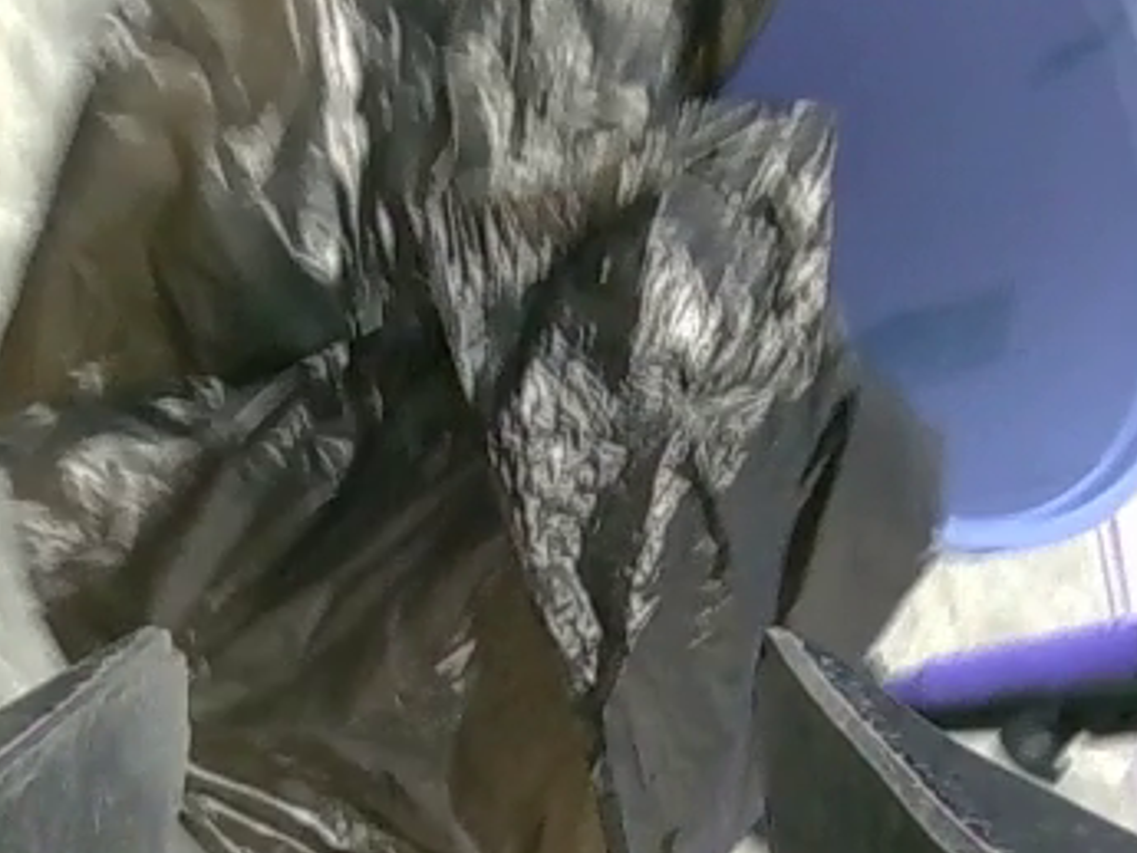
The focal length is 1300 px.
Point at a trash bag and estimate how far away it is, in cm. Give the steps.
Location: (426, 383)
Opposite edges: (62, 164), (930, 448)
Span in the image = √((930 - 62)² + (448 - 164)²) = 913 px
True span ≈ 16.2 cm
Distance = focal length × true span / span in the image = 1300 × 16.2 / 913 = 23.1 cm
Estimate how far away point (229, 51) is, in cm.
21.3
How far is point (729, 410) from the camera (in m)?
0.214
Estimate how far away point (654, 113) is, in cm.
23.2
